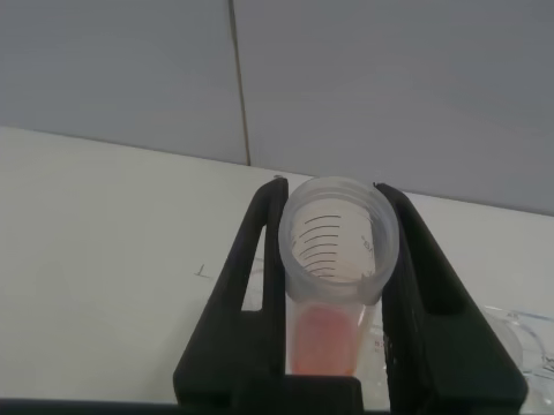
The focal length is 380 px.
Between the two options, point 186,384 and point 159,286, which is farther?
point 159,286

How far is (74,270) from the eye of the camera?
341mm

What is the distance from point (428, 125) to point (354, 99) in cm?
7.3

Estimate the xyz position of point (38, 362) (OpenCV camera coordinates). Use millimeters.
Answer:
(-173, 113, 280)

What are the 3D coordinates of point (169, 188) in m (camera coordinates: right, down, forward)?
(-0.118, -0.021, 0.420)

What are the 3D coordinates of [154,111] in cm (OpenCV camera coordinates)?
(-13.8, -10.8, 43.1)

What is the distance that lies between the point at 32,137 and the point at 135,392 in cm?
39.8

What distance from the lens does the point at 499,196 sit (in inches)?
14.44

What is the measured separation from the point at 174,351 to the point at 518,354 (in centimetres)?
25.3

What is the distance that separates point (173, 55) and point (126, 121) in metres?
0.118

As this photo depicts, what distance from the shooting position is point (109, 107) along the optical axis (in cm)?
44.5

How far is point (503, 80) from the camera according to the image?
29.5cm

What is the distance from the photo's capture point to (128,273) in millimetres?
336

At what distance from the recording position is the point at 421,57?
0.996 ft

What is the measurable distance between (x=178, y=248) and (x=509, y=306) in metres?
0.290

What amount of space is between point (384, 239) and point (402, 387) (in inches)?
1.41

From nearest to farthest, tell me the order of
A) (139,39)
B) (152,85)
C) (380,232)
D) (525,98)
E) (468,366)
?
(468,366)
(380,232)
(525,98)
(139,39)
(152,85)

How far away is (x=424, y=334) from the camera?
0.072 m

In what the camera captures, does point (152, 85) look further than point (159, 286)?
Yes

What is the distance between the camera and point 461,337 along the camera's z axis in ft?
0.231

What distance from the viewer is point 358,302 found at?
9.7 centimetres

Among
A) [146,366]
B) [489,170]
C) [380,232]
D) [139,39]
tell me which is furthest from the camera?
[139,39]
